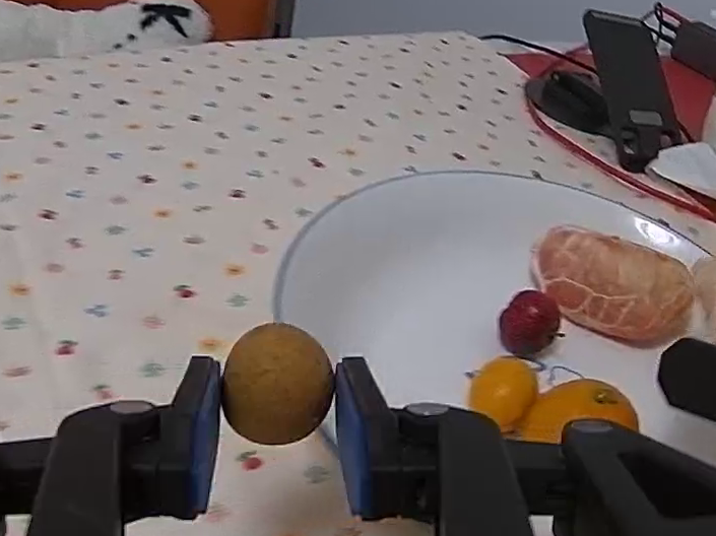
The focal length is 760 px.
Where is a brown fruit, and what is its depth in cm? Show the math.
Location: (277, 384)
Opposite edges: (273, 446), (282, 323)
Apparent size = √((282 - 273)² + (446 - 323)²) = 123 px
Physical size ≈ 2.5 cm
Depth = focal length × physical size / apparent size = 760 × 2.5 / 123 = 15.4 cm
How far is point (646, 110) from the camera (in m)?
0.45
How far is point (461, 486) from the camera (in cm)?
8.3
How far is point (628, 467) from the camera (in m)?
0.09
